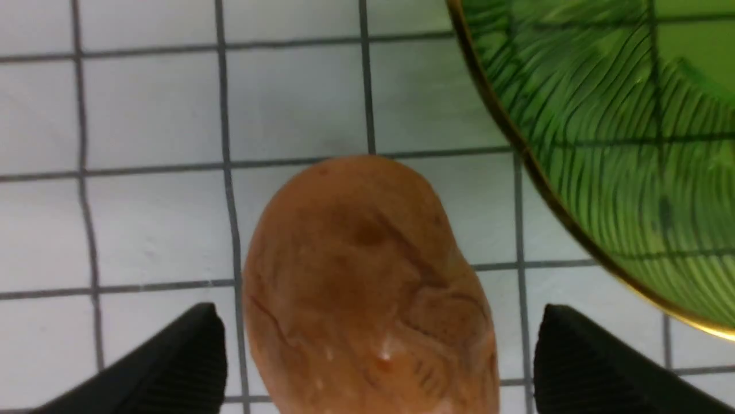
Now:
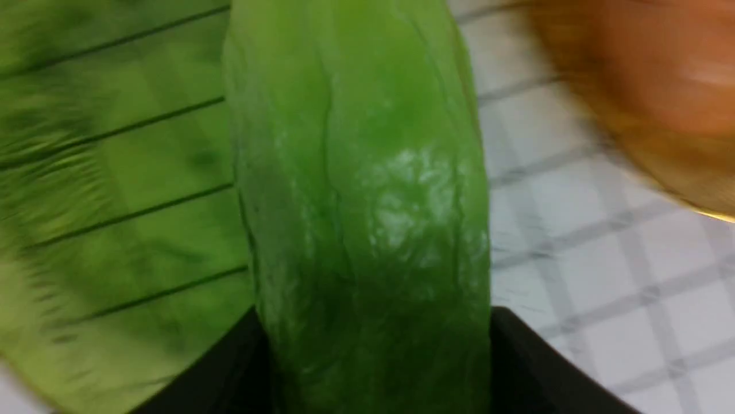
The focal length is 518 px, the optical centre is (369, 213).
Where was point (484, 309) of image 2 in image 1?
on the gripper
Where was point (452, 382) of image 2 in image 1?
moved
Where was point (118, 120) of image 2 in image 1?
out of view
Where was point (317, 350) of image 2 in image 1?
moved
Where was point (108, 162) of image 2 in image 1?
out of view
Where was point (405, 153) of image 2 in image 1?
moved
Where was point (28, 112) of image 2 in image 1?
out of view
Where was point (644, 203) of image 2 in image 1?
out of view
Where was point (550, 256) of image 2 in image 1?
out of view
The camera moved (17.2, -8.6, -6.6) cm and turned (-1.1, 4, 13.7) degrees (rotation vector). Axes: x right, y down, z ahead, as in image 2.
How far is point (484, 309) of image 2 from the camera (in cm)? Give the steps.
In image 1: it moves with the camera, so can't triangulate
Estimated depth ≈ 9.6 cm
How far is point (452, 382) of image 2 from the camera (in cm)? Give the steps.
In image 1: it moved, so can't triangulate
Estimated depth ≈ 9.4 cm
